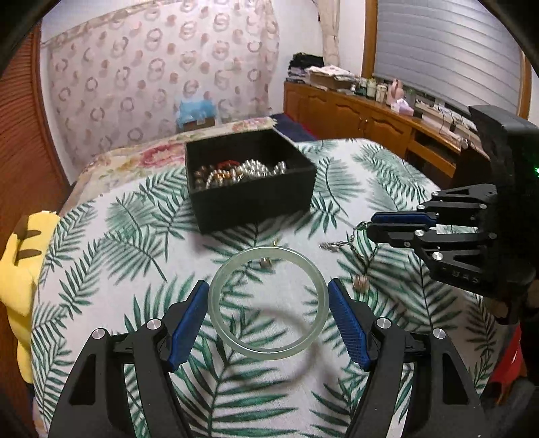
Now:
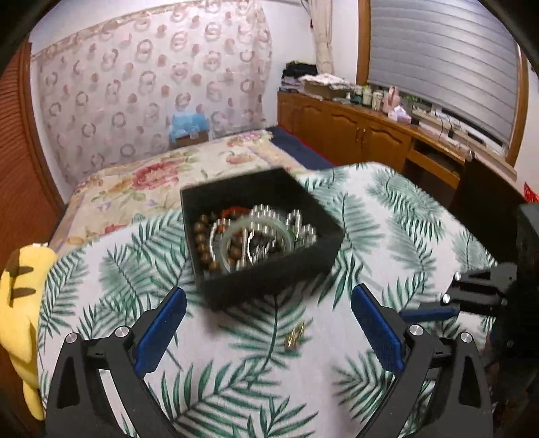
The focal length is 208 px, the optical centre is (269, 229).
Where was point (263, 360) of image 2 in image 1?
[240, 274]
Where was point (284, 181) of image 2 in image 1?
[273, 140]
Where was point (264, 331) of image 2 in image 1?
[243, 250]
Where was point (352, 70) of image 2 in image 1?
[358, 63]
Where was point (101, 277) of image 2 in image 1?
[107, 217]
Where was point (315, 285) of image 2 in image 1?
[294, 219]
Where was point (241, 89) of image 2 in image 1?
[248, 78]
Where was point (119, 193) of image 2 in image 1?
[126, 171]
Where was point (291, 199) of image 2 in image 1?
[278, 155]
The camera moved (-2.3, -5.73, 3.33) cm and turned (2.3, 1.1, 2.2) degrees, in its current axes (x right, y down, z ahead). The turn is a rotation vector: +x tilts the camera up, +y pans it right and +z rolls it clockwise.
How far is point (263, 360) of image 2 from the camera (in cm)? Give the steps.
In image 1: (240, 274)
Lens distortion: too large to triangulate
Estimated depth ≈ 14.3 cm
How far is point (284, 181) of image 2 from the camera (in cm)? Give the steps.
In image 1: (273, 140)
Lens distortion: too large to triangulate
Estimated depth ≈ 25.1 cm
